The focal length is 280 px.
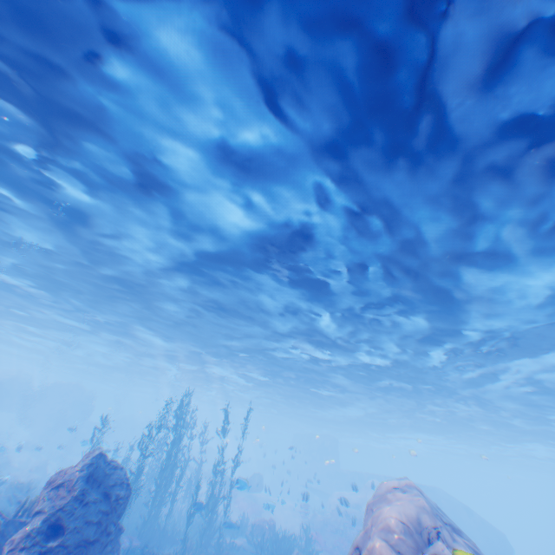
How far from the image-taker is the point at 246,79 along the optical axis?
668 cm

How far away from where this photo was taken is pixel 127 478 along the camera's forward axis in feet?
27.6

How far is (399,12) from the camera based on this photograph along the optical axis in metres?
5.29

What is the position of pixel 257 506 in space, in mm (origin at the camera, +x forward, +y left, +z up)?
(28562, 2008, -23519)

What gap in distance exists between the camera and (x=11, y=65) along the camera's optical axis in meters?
7.39

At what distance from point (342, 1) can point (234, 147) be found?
4106mm

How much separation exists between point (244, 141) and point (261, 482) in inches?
1362

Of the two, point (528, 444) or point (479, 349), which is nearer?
point (479, 349)

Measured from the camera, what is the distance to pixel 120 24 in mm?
6219

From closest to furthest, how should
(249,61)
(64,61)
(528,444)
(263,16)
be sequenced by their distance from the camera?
(263,16), (249,61), (64,61), (528,444)

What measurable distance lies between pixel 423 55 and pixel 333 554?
29563mm

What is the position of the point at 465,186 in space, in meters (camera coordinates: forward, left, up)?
(7.95, -5.38, 2.60)

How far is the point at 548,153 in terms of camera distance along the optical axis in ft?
22.4

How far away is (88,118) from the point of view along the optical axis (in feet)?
27.1

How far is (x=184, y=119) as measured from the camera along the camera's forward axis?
25.5 ft

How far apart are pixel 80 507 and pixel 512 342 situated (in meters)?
19.2

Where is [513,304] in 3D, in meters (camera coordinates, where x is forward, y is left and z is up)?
(12.01, -10.23, -1.18)

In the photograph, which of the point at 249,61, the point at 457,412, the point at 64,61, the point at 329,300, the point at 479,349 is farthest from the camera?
the point at 457,412

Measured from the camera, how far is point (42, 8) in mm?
6227

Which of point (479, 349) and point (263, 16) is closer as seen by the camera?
point (263, 16)

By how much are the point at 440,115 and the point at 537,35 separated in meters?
1.84

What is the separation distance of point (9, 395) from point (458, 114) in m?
49.6

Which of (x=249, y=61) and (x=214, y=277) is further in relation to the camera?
(x=214, y=277)
